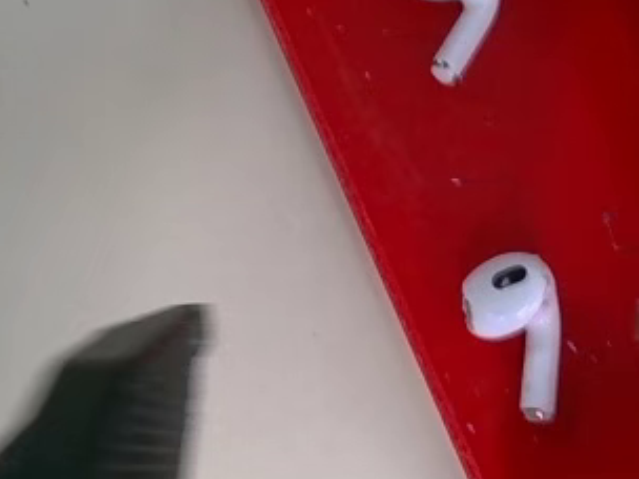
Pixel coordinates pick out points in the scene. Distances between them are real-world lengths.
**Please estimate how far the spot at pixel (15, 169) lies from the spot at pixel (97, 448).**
around 13.8 centimetres

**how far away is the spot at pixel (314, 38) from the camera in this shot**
around 19.7 centimetres

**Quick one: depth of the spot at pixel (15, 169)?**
around 19.4 centimetres

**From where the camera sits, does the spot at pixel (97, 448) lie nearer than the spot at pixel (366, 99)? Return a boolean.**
true

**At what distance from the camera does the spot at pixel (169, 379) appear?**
around 8.8 centimetres

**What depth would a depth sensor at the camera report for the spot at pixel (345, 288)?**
around 18.7 centimetres

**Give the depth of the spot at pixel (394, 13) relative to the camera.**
around 19.9 centimetres

